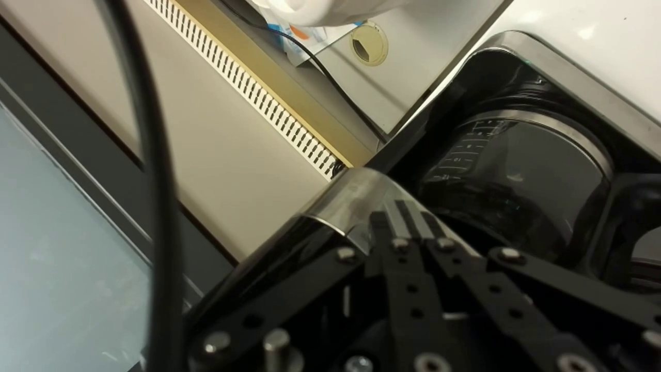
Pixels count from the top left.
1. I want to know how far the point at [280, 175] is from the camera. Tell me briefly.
Depth: 600 millimeters.
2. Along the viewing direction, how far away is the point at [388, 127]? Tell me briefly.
I'd estimate 663 millimeters.
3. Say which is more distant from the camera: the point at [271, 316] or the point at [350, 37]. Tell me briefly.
The point at [350, 37] lies farther out.
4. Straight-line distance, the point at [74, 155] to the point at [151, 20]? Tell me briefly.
About 299 millimeters apart.
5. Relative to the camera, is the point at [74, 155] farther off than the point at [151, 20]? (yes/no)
no
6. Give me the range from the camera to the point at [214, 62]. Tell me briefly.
636 millimeters, roughly.
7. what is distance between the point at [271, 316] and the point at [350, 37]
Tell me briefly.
roughly 587 millimeters
